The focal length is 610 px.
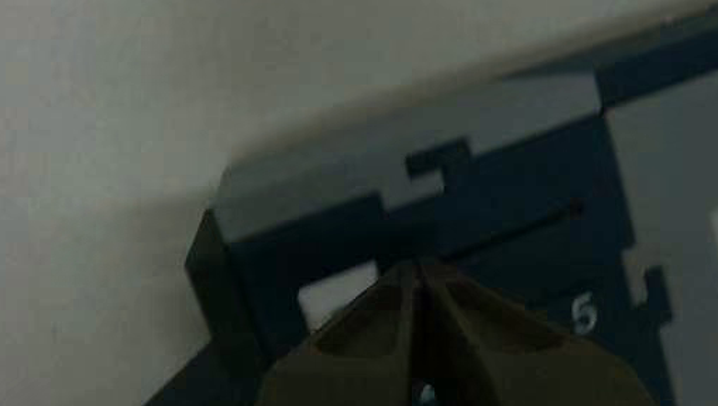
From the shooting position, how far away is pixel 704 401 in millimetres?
174

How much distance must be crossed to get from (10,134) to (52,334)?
0.074 metres

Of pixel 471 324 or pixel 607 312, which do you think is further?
pixel 607 312

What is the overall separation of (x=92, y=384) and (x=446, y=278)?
0.548 ft

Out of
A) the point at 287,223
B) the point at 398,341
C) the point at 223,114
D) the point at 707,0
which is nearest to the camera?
the point at 398,341

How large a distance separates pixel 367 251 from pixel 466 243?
0.025 meters

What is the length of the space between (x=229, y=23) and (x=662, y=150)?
0.151m

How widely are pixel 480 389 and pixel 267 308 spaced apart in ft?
0.235

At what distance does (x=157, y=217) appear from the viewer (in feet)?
0.742

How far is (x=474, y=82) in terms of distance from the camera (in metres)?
0.238

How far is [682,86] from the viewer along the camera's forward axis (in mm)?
159

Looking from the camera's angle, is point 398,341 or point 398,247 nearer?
point 398,341

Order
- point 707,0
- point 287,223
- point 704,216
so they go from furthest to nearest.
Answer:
1. point 707,0
2. point 704,216
3. point 287,223

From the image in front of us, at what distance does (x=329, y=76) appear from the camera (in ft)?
0.752

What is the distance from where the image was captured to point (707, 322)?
0.171 metres

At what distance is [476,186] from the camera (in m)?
0.152

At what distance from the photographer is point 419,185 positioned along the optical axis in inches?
5.88

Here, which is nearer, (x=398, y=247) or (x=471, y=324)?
(x=471, y=324)

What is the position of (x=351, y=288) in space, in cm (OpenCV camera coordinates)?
(-0.2, 2.1, 15.0)

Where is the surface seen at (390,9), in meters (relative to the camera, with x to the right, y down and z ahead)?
(0.012, -0.074, 0.229)

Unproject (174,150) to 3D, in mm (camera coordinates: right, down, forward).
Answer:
(-67, -19, 224)

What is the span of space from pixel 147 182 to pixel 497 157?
0.133m

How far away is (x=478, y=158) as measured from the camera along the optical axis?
0.151 meters
